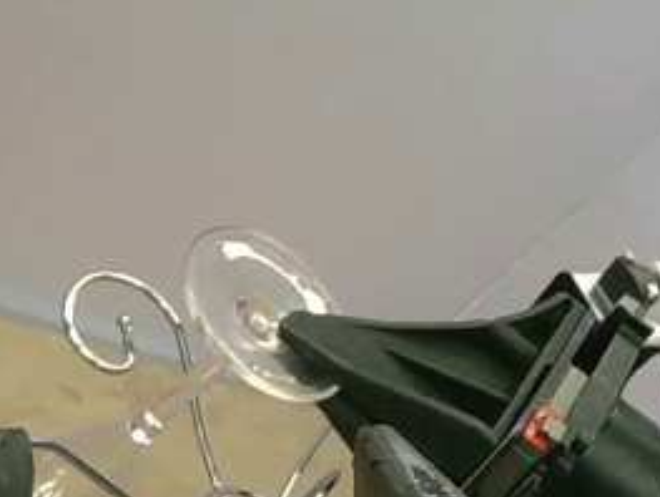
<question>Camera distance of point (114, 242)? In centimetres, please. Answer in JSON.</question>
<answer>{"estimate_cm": 90.0}</answer>
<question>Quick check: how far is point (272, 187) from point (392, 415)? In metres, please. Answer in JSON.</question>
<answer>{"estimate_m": 0.619}</answer>
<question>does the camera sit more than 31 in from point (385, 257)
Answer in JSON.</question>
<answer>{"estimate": true}</answer>
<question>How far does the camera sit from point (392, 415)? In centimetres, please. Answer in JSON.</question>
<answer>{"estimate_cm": 31.7}</answer>
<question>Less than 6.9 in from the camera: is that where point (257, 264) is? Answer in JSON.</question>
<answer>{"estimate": false}</answer>
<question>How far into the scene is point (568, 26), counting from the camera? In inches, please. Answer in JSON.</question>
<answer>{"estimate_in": 35.8}</answer>
